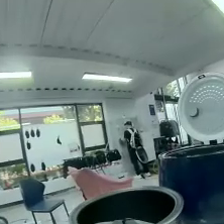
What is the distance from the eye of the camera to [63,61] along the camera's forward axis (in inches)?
113.28

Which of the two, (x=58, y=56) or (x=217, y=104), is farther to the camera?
(x=58, y=56)

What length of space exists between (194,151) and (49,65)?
3092 mm

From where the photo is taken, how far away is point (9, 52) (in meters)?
2.232

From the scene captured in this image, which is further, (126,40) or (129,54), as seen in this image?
(129,54)

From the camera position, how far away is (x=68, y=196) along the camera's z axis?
3.303 metres

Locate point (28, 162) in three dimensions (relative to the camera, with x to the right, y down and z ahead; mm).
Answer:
(-2214, 1223, 3665)

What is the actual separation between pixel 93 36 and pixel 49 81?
1750 millimetres

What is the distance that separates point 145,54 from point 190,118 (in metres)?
3.045

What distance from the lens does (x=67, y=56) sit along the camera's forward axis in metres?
2.733

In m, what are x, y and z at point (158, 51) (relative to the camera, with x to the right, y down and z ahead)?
(0.975, -1.339, 3.203)

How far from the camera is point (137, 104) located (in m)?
5.584

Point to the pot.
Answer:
(127, 208)

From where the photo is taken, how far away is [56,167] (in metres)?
3.975

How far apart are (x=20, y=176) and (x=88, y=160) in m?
1.928

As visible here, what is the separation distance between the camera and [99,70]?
354.3 centimetres

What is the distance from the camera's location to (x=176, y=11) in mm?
2104

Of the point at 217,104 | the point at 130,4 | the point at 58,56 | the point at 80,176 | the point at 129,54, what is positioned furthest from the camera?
the point at 129,54
